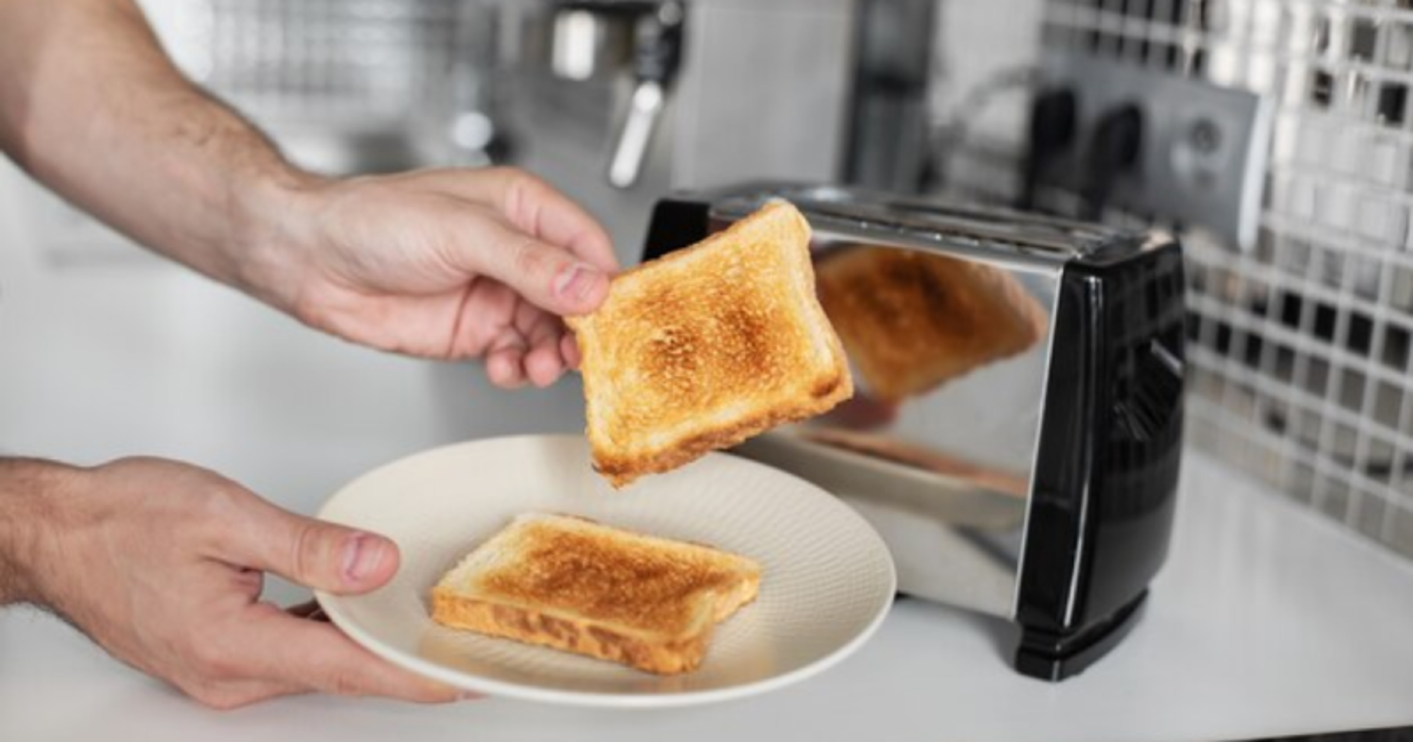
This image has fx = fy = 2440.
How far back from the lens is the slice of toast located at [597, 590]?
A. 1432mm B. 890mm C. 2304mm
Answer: B
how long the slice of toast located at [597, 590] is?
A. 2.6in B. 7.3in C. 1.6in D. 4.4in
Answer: D
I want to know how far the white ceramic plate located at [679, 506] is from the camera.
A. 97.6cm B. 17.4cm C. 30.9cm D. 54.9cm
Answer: A
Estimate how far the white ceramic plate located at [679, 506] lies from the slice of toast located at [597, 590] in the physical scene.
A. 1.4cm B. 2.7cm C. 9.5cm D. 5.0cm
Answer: C
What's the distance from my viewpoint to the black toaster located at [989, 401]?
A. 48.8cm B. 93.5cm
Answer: B
